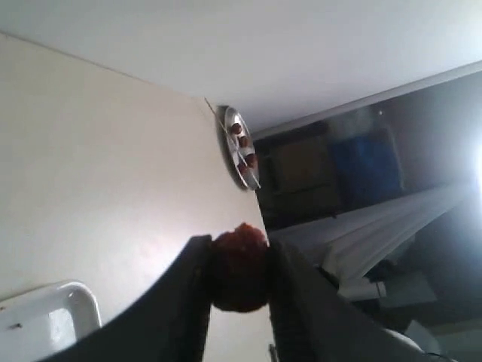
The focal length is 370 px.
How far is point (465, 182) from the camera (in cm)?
221.7
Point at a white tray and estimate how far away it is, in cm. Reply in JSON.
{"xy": [42, 320], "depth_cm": 27.2}
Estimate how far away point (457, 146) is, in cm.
302.9
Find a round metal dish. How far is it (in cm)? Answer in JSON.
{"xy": [250, 179], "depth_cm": 87.2}
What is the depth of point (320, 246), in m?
2.281
